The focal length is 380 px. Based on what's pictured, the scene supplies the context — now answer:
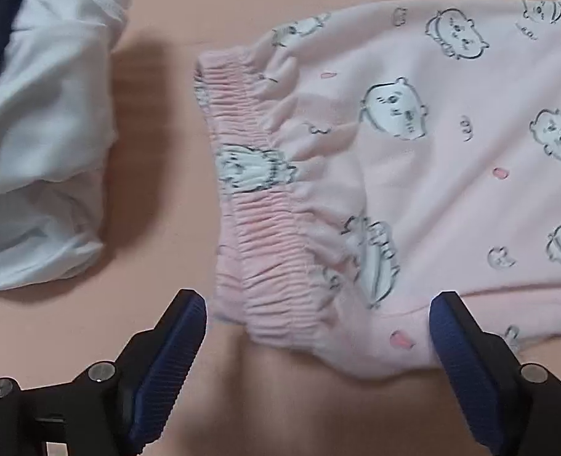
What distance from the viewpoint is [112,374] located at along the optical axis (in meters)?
0.079

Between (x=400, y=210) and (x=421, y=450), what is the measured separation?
0.390 feet

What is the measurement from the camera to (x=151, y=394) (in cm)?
7.9

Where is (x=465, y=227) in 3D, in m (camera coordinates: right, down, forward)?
(0.088, 0.001, 0.164)

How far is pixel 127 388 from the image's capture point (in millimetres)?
76

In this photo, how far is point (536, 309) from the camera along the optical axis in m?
0.140

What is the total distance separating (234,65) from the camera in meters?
0.178

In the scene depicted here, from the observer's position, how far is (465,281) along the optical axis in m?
0.153

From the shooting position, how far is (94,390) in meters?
0.073

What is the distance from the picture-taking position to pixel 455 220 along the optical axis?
0.166 metres

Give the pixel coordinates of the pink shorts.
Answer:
(445,156)

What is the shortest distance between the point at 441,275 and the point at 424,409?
66 mm

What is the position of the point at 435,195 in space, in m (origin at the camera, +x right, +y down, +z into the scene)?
(0.073, -0.015, 0.167)

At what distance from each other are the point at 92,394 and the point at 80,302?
5.30 inches
